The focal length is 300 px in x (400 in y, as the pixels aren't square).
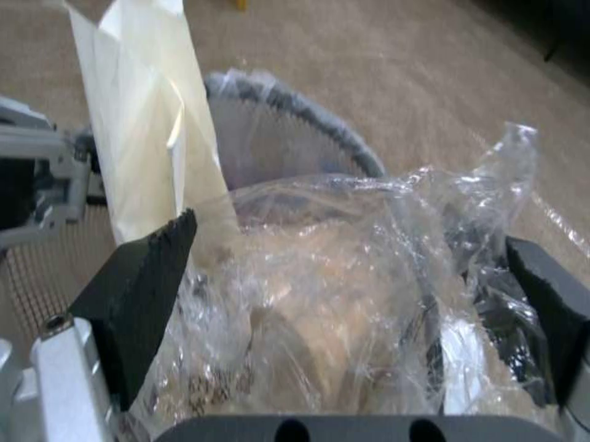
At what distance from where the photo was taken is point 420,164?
0.915 m

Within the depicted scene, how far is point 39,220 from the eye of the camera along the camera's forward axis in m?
0.143
